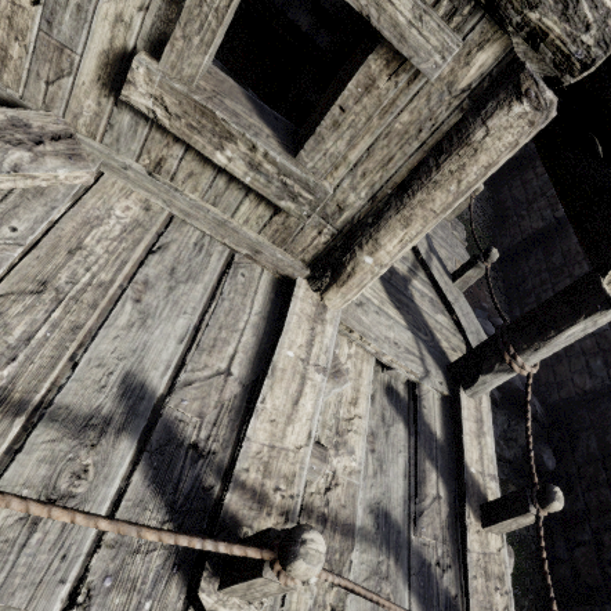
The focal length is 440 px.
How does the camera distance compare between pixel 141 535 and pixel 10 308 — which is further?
pixel 10 308

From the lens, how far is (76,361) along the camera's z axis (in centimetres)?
242

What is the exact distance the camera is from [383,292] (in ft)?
15.2

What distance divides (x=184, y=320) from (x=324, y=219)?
120cm

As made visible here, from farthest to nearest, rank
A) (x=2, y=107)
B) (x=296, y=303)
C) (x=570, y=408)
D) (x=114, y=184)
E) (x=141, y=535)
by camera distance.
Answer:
(x=570, y=408) → (x=296, y=303) → (x=114, y=184) → (x=2, y=107) → (x=141, y=535)

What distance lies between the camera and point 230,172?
9.41 ft

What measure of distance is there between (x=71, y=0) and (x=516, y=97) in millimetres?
2462

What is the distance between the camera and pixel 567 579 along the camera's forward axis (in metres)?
7.31

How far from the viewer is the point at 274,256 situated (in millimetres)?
3431

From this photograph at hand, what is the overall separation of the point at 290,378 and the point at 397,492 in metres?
1.38

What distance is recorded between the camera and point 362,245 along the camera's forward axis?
10.4ft

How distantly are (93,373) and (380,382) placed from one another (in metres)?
2.55

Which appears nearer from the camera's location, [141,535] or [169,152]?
[141,535]

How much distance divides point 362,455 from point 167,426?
1.66 meters

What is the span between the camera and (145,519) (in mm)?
2317

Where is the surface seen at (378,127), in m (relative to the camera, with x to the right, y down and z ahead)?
(0.45, -1.09, 2.61)

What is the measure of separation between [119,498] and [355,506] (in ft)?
5.67

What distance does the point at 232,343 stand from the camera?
3.06 metres

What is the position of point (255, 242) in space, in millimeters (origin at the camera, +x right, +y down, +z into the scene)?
(-375, -485, 3351)

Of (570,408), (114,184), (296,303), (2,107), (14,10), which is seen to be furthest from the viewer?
(570,408)

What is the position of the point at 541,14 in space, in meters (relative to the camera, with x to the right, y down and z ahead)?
(1.14, -1.40, 1.99)

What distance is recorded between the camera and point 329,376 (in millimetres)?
3457

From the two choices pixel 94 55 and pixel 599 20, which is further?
pixel 94 55
